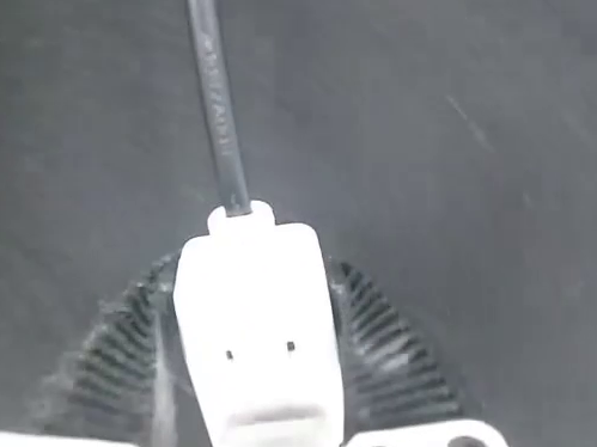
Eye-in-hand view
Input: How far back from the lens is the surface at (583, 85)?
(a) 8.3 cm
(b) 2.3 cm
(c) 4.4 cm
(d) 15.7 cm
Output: (d) 15.7 cm
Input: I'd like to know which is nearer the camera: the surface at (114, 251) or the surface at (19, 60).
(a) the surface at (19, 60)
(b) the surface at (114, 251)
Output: (a) the surface at (19, 60)
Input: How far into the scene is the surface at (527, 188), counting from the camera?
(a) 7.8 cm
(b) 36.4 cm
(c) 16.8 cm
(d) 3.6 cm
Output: (c) 16.8 cm
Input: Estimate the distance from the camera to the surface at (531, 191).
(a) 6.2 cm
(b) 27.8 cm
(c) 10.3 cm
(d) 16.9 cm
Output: (d) 16.9 cm
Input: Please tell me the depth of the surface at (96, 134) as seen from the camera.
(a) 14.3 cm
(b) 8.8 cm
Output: (a) 14.3 cm
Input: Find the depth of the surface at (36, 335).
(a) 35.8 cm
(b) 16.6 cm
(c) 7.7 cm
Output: (b) 16.6 cm
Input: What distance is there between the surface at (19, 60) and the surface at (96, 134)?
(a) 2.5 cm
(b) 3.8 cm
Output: (a) 2.5 cm
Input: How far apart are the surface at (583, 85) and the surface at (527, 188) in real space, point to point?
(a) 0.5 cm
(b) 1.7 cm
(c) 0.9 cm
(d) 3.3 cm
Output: (d) 3.3 cm
